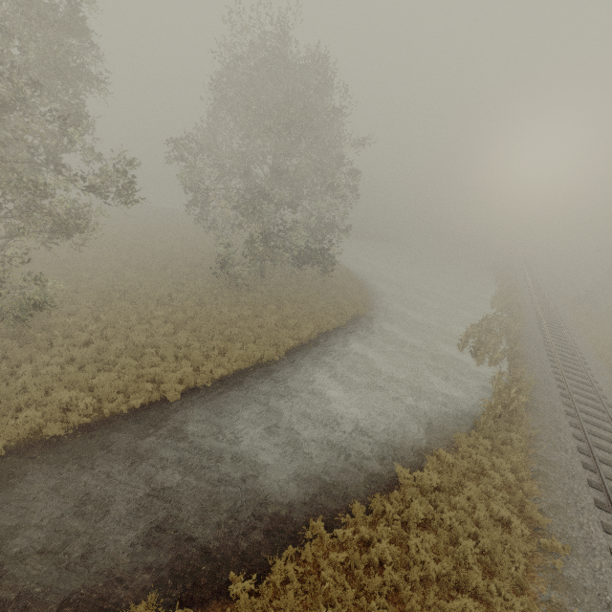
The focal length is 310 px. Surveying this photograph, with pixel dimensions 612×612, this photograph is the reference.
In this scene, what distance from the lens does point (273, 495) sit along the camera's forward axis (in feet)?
31.9

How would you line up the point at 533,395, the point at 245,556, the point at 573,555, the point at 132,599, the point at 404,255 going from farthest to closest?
the point at 404,255
the point at 533,395
the point at 573,555
the point at 245,556
the point at 132,599

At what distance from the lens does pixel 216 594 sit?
7219mm

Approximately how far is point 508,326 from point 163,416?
84.7 ft

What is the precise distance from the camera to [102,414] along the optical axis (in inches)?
448

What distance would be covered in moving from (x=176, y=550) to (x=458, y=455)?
10456 millimetres

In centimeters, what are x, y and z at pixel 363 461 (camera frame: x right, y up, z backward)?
(219, -588, -1157)

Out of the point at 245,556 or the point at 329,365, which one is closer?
the point at 245,556

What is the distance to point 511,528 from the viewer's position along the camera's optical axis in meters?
9.57

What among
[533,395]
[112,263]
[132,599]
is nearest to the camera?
[132,599]

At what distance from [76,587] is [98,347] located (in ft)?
32.7

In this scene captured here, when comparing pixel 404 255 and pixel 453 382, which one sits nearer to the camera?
pixel 453 382

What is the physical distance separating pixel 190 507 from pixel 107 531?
81.2 inches

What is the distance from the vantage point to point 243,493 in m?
9.62

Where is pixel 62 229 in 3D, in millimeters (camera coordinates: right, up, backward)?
(-11967, 3738, -15047)

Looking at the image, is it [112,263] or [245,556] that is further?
[112,263]

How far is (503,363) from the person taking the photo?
21312mm

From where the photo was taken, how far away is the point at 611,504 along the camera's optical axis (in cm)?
1059

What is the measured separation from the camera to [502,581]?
834cm

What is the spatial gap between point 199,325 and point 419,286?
27532mm

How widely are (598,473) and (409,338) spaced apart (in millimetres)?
12078
